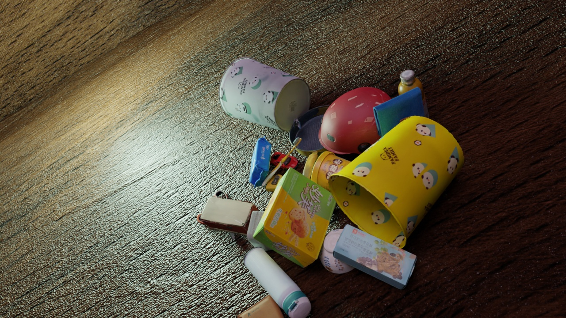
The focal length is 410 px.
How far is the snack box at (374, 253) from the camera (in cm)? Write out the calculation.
Edge pixels: (338, 239), (411, 274)
Physical size ~ 18.6 cm
Size in the image = sqrt((411 - 338)**2 + (274 - 239)**2) = 81 px
Depth = focal length * physical size / size in the image = 410 * 18.6 / 81 = 94.1 cm
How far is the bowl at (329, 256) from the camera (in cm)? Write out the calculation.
Edge pixels: (330, 231), (341, 273)
Physical size ~ 11.0 cm
Size in the image = sqrt((341 - 330)**2 + (273 - 231)**2) = 43 px
Depth = focal length * physical size / size in the image = 410 * 11.0 / 43 = 104.9 cm
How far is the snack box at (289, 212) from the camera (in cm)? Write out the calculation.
Edge pixels: (315, 182), (280, 254)
Physical size ~ 20.5 cm
Size in the image = sqrt((315 - 280)**2 + (254 - 182)**2) = 80 px
Depth = focal length * physical size / size in the image = 410 * 20.5 / 80 = 105.1 cm
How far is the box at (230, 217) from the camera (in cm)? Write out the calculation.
Edge pixels: (197, 215), (248, 225)
Physical size ~ 15.4 cm
Size in the image = sqrt((248 - 197)**2 + (225 - 215)**2) = 52 px
Depth = focal length * physical size / size in the image = 410 * 15.4 / 52 = 121.4 cm
